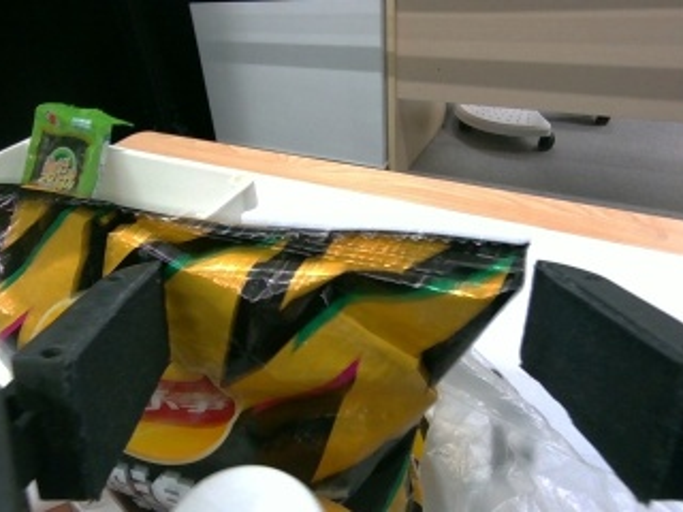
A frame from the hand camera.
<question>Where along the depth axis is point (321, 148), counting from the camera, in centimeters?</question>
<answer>Approximately 170.6 cm.</answer>
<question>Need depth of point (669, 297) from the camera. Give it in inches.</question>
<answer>The camera is 13.3 in from point (669, 297).</answer>
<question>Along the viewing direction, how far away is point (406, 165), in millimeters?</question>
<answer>I'd say 1758 mm.</answer>
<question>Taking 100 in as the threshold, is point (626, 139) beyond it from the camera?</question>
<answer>No.</answer>
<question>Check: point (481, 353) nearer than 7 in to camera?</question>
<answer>No.</answer>
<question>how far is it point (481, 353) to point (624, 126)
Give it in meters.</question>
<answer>About 1.999 m apart.</answer>
